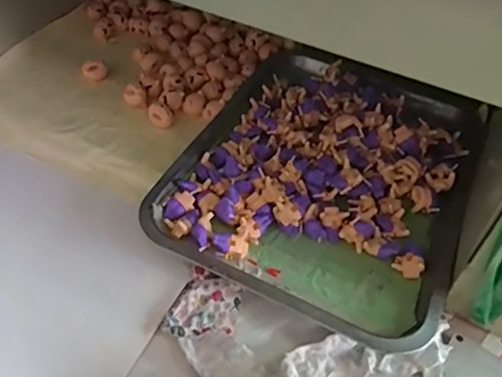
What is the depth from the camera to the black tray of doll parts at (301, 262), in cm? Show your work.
Opposite edges: (145, 196), (436, 332)
Real span across the line of sight ≈ 32.4 cm
Apparent span = sqrt((436 - 145)^2 + (332 - 196)^2) = 321 px
Focal length ≈ 520 px
Depth = focal length * real span / apparent span = 520 * 32.4 / 321 = 52.5 cm
